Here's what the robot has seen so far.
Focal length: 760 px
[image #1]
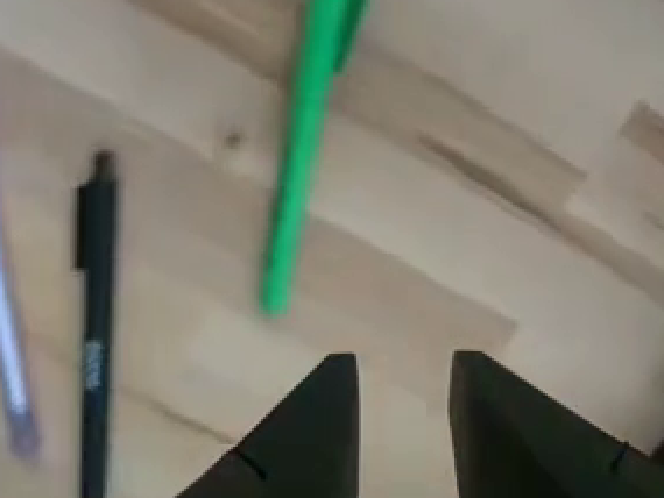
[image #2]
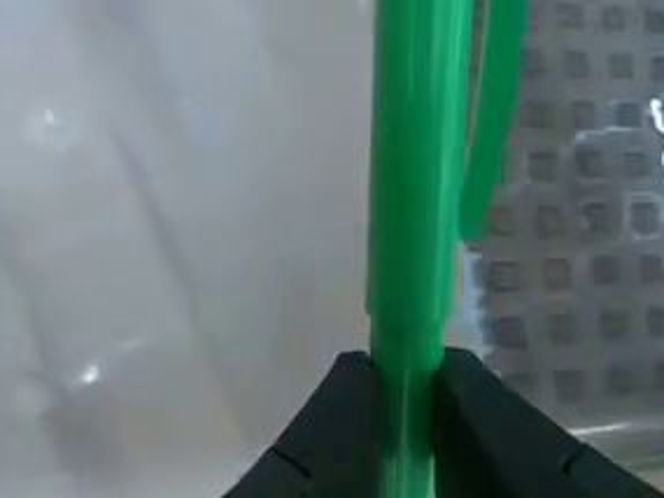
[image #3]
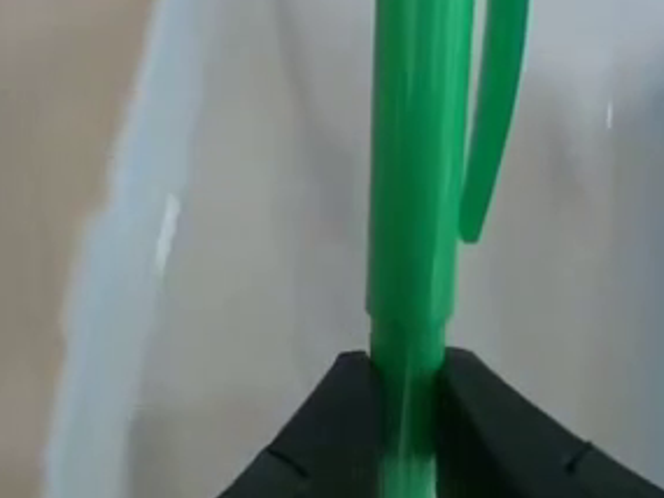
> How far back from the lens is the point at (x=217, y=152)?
Maybe 19.3 cm.
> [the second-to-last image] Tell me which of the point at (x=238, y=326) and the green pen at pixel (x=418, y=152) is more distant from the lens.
The more distant is the point at (x=238, y=326).
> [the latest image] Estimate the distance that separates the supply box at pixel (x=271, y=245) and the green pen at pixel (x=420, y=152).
Somewhere around 10.3 cm.
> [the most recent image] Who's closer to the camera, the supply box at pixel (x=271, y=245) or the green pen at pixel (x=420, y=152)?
The green pen is in front.
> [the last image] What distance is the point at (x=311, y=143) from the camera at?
Its depth is about 19.8 cm.
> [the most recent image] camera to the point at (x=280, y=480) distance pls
About 6.8 cm from the camera.
